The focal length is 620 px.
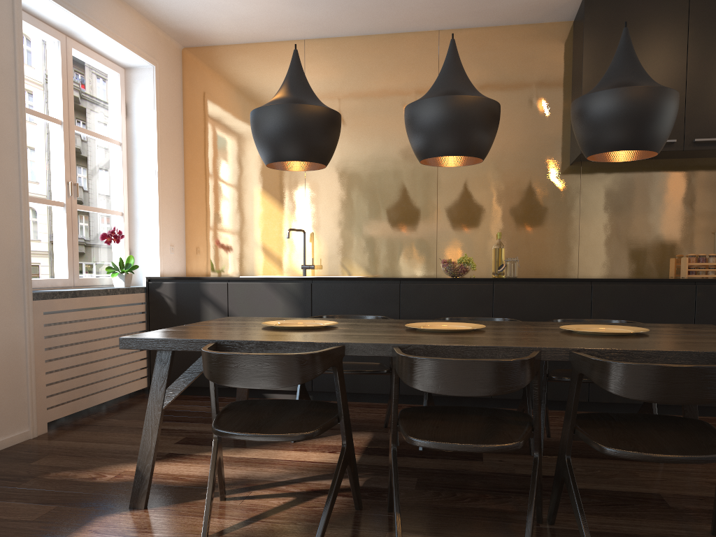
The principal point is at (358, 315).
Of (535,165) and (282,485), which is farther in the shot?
(535,165)

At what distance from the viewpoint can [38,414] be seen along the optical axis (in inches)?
138

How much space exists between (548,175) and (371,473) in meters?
2.92

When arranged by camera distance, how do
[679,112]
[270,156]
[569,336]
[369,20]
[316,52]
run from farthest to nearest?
[316,52]
[369,20]
[679,112]
[270,156]
[569,336]

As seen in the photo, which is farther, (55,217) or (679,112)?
(55,217)

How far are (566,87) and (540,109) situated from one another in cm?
24

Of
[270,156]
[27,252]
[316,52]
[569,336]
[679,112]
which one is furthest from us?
[316,52]

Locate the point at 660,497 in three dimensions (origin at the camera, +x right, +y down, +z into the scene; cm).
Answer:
(126, 76, 257)

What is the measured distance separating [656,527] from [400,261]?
304cm

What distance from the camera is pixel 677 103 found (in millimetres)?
2420

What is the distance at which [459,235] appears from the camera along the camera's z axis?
15.9ft

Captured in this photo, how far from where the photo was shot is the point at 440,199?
4.86 m

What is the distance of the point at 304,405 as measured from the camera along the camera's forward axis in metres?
2.43

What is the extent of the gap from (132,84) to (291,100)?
271 centimetres

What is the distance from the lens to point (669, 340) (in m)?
2.31

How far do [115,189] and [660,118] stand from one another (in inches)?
998

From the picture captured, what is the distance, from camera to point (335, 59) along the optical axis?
4.93 m

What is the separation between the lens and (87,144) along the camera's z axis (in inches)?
1861

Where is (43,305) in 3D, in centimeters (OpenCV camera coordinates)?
(-180, -6, 354)

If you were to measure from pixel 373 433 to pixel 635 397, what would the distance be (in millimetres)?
1948

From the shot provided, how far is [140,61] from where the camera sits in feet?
15.1

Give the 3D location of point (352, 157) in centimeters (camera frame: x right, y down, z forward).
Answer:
(-5, -126, 497)

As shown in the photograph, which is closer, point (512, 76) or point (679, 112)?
point (679, 112)
